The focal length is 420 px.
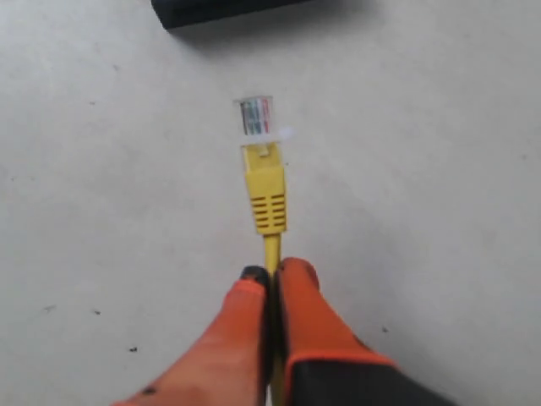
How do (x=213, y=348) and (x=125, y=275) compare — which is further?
(x=125, y=275)

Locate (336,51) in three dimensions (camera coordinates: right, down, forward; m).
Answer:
(0.030, -0.061, 0.191)

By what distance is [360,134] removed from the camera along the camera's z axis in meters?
0.189

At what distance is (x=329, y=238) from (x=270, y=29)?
98 millimetres

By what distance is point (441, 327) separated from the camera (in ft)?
0.614

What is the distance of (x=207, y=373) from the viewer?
0.068 metres

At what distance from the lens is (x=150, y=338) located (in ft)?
0.594

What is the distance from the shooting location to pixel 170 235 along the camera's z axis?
0.600ft

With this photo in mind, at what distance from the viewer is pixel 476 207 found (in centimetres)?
19.0

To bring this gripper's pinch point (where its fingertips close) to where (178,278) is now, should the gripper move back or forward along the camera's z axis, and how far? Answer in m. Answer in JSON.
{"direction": "forward", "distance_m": 0.062}

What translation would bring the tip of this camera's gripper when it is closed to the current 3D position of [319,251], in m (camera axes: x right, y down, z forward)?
(0.021, -0.004, 0.066)

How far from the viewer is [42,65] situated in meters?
0.184

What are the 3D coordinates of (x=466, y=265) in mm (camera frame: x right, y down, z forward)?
(88, 36, 189)

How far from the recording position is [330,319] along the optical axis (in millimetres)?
85

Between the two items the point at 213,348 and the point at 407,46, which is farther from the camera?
the point at 407,46

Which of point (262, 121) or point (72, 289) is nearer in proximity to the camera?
point (262, 121)

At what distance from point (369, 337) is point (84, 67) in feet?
0.568

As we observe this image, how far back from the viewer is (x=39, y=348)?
0.179 m

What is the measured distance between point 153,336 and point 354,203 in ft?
0.346

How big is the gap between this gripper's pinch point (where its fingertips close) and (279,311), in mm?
19

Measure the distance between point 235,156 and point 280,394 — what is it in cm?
10.7

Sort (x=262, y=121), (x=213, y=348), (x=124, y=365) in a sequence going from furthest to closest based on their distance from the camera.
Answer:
(x=124, y=365), (x=262, y=121), (x=213, y=348)

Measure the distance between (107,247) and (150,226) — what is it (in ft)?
0.066

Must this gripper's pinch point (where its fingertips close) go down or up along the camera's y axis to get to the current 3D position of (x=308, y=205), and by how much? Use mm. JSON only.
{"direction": "up", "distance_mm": 25}

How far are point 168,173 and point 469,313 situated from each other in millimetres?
148

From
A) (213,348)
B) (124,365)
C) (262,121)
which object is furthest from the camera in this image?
(124,365)

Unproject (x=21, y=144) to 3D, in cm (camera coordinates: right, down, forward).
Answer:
(-10.7, -1.8, 18.2)
